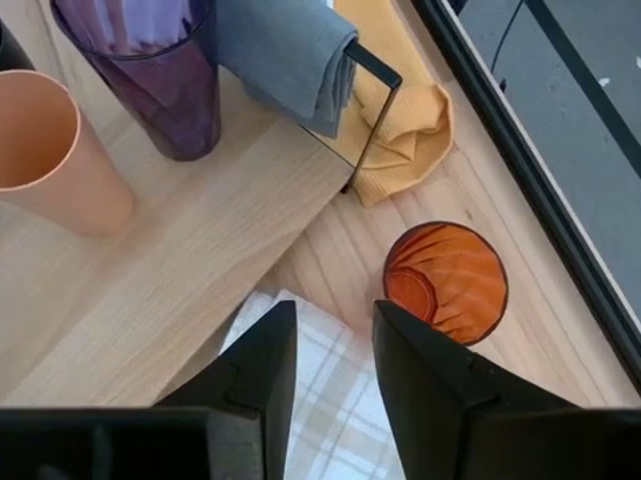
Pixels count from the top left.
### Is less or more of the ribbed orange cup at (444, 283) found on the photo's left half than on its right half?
less

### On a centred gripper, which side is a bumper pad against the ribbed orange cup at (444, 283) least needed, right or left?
left

